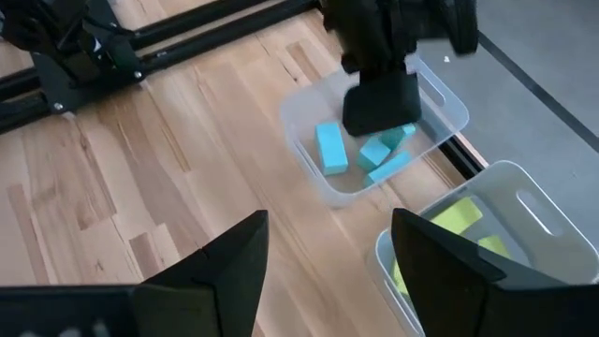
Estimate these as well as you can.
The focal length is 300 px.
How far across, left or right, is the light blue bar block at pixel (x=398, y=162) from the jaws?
Looks like 10 centimetres right.
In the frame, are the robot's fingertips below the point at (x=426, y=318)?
No.
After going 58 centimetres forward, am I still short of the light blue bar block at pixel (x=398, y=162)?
No.
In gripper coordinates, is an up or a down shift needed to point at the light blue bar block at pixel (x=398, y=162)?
Shift down.
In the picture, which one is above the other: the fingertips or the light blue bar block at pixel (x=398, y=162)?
The light blue bar block at pixel (x=398, y=162) appears above the fingertips in the picture.
